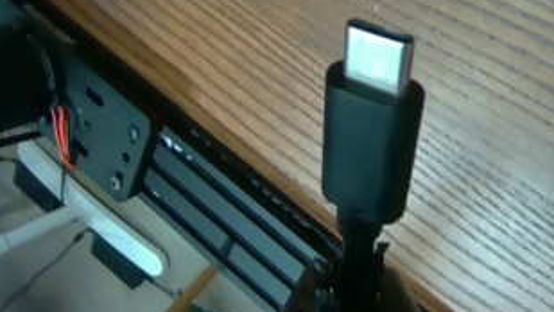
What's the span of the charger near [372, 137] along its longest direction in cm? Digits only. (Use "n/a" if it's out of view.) 2.9
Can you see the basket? no
